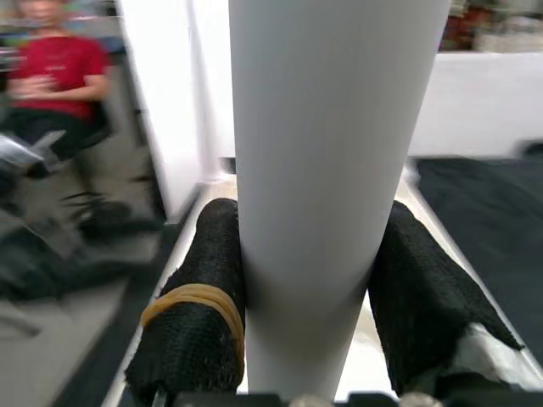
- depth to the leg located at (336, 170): 5.7 centimetres
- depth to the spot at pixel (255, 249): 6.9 centimetres
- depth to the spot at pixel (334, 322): 7.8 centimetres
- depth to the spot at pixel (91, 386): 32.9 centimetres
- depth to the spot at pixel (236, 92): 6.1 centimetres
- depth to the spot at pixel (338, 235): 6.3 centimetres
